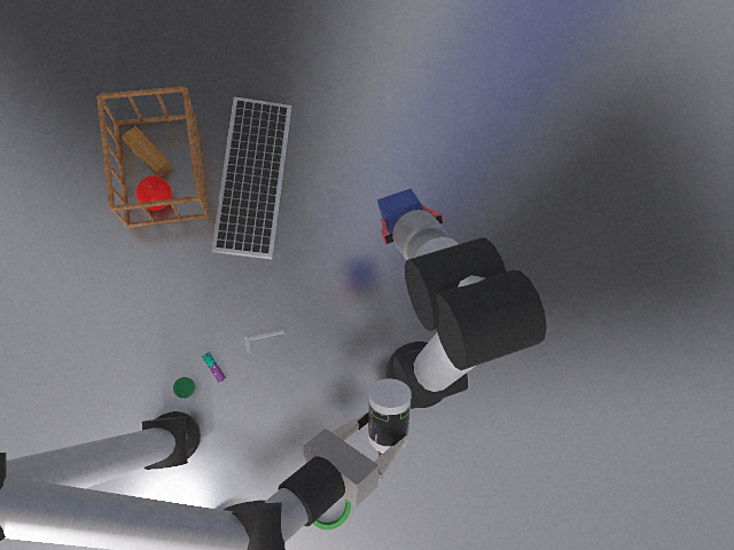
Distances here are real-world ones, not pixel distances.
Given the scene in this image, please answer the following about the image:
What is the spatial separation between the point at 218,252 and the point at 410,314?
1.439ft

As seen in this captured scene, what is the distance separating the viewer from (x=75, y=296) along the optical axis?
1.285 m

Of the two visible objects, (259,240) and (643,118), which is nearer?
(259,240)

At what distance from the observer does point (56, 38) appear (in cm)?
137.3

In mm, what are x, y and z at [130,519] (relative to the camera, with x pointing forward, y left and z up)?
(705, 269, -278)

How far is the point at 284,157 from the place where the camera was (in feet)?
4.553

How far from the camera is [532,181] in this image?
1477 millimetres

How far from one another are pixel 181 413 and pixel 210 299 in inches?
9.46

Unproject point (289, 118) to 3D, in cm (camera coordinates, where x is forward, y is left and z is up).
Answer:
(140.4, 17.5, 35.4)

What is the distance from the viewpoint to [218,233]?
4.372 ft

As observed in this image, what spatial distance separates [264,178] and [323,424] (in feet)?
1.802

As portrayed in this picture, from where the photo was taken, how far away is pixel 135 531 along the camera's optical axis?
27.81 inches

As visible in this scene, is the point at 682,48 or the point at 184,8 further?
the point at 682,48

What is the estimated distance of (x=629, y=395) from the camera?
141.8 cm

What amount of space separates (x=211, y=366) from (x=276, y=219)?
0.343 metres

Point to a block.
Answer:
[147,151]

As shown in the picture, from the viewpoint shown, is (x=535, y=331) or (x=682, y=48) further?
(x=682, y=48)

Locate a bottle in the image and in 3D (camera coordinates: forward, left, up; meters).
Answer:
[388, 413], at (0.948, -0.032, -0.211)

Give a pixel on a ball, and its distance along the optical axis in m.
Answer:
[184, 387], 1.244 m

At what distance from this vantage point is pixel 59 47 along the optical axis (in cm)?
137.0

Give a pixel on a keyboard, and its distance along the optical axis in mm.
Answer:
[251, 179], 1366 mm
